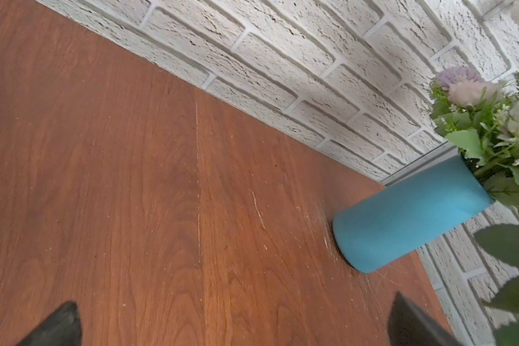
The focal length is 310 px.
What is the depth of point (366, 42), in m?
0.527
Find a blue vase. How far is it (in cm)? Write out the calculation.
Position in the image: (431, 201)
Edge pixels: (341, 250), (475, 178)
Span in pixels = sqrt((475 - 341)^2 + (250 - 178)^2) = 152 px
True span ≈ 20.9 cm
Distance = focal length * true span / span in pixels = 310 * 20.9 / 152 = 42.6 cm
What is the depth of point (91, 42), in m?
0.406
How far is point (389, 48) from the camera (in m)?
0.541
